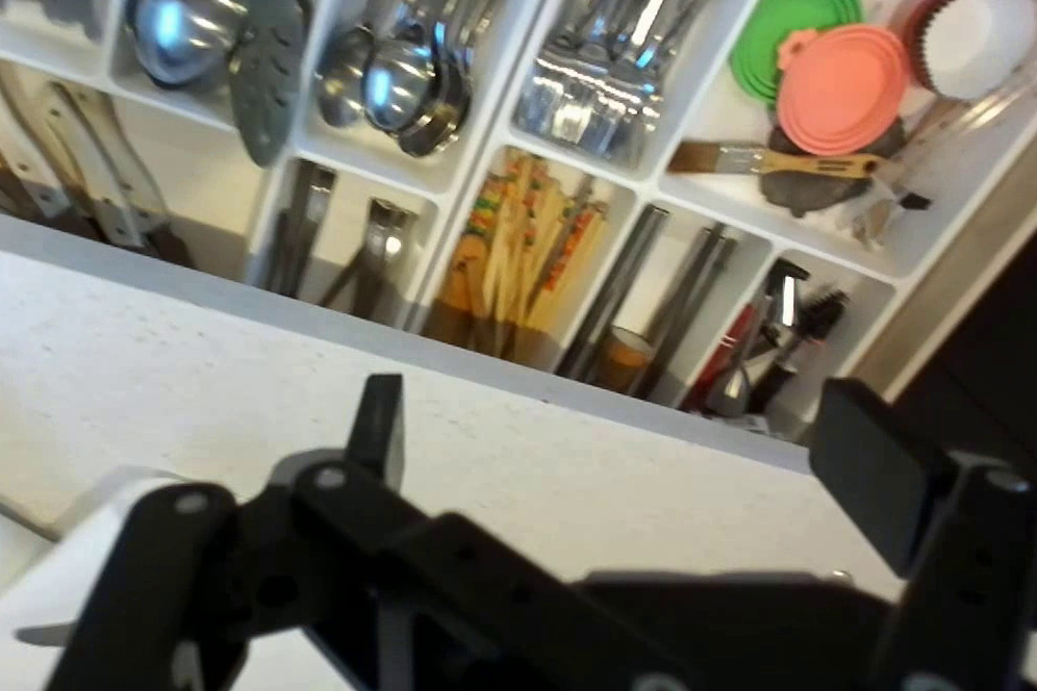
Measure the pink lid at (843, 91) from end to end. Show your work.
Physical size ~ 8.8 cm
Edge pixels: (843, 27), (843, 153)
Apparent size = 153 - 27 = 126 px
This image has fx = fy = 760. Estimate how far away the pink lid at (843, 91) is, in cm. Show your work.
Distance = focal length * physical size / apparent size = 760 * 8.8 / 126 = 53.1 cm
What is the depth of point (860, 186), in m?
0.591
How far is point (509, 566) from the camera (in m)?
0.088
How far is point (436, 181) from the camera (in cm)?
54.1
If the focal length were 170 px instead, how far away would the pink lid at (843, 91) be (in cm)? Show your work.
Distance = focal length * physical size / apparent size = 170 * 8.8 / 126 = 11.9 cm
